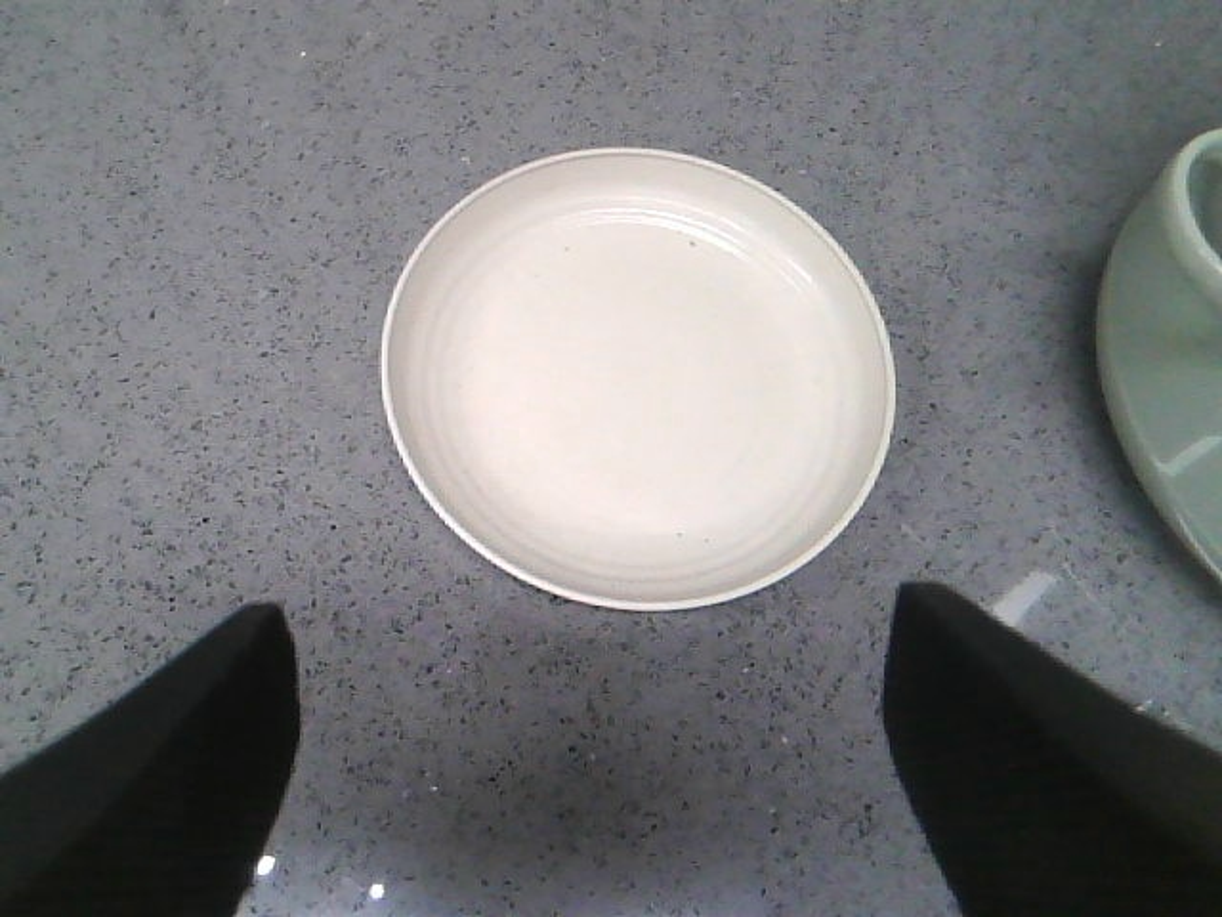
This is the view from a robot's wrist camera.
For my lab report, what is the width of the white plate in cm?
19.4
Give me the range from the camera to the white plate. Answer in cm.
37.7
